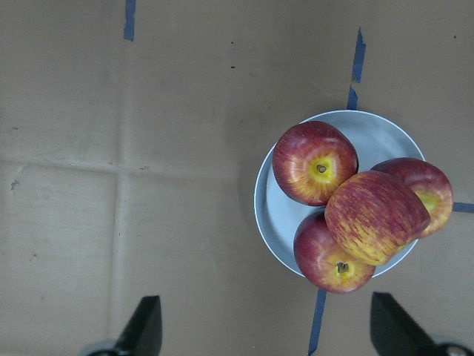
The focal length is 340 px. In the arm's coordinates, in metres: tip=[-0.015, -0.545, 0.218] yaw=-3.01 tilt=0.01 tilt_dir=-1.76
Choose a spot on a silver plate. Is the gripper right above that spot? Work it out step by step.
Silver plate: pixel (378, 139)
Where the gripper would land: (250, 213)
Gap right in the picture ≈ 0.132 m
Gap up in the picture ≈ 0.077 m
Picture right, in the arm's axes = (cos(yaw), sin(yaw)) = (cos(-3.01), sin(-3.01)) = (-0.991, -0.131)
Picture up, in the arm's axes = (-sin(yaw), cos(yaw)) = (0.131, -0.991)
Move = gap right × picture right + gap up × picture up = 0.132 × (-0.991, -0.131) + 0.077 × (0.131, -0.991) = (-0.121, -0.094) m
Target = tip + move = (-0.015, -0.545) + (-0.121, -0.094) = (-0.136, -0.639) m
Distance to move = √((-0.121)² + (-0.094)²) = 0.153 m
Lined up (within 0.02 m)? 0.153 ≥ 0.02, so no
